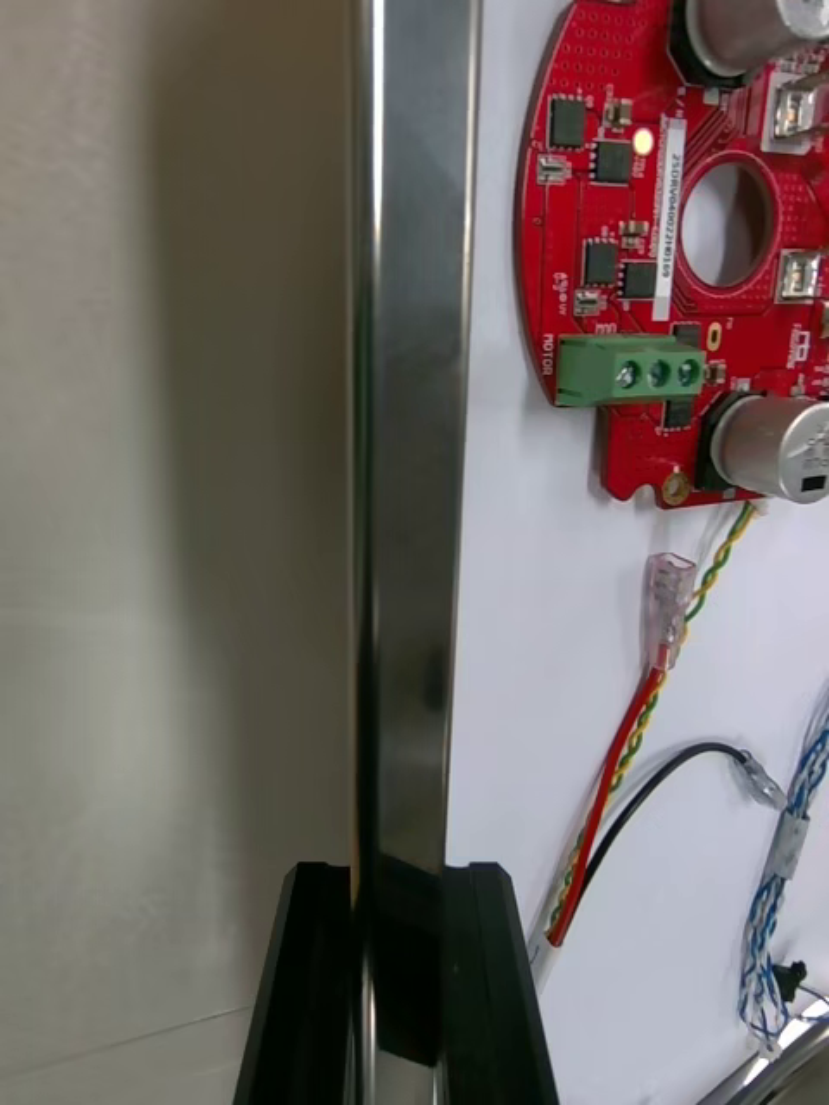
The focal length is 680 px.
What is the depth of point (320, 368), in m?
0.115
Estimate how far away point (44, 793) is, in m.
0.117
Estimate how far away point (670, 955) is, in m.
0.218
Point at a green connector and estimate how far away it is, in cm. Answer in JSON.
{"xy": [586, 370], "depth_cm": 13.0}
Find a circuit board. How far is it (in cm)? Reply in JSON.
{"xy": [612, 156], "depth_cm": 12.4}
